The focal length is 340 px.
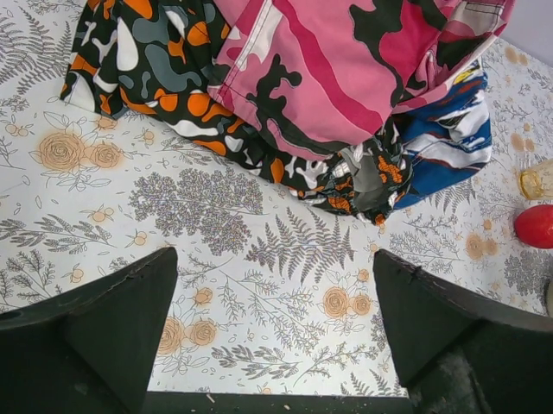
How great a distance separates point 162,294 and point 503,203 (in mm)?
670

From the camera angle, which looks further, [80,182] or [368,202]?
[368,202]

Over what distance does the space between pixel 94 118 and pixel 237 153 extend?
0.521 feet

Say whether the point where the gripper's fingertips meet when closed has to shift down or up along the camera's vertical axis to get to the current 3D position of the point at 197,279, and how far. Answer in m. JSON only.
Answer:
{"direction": "down", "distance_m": 0.059}

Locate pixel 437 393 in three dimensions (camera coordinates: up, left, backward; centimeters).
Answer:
(-4.9, -4.2, -8.8)

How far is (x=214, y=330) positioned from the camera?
37.5 cm

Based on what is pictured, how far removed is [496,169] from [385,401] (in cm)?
46.1

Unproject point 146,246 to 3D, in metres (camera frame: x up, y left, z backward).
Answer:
(-0.039, 0.142, -0.363)

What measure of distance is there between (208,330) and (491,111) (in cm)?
65.3

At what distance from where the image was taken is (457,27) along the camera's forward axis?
38.4 centimetres

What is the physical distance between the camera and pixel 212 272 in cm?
38.6

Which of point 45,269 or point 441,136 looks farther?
point 441,136

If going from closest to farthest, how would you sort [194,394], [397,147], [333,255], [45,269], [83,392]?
[83,392] → [45,269] → [194,394] → [397,147] → [333,255]

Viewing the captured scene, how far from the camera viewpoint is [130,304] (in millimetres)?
102

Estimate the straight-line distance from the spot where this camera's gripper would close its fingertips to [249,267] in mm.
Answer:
261

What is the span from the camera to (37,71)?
1.146 feet

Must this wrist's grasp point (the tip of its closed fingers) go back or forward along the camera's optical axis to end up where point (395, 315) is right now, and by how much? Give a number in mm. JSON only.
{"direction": "back", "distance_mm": 29}

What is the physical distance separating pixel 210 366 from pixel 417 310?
0.323 meters

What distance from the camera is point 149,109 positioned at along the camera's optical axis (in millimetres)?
357

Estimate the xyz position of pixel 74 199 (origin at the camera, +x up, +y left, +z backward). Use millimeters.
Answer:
(11, 208, -343)

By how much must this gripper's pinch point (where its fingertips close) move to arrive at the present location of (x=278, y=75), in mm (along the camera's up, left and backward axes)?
(155, -3, -190)

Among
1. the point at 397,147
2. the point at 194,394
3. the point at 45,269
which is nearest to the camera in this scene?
the point at 45,269

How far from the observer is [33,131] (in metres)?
0.339

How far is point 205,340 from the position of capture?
0.370 metres

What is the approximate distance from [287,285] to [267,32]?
28.5 cm

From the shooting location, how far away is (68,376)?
7.2 centimetres

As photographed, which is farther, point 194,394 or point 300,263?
point 300,263
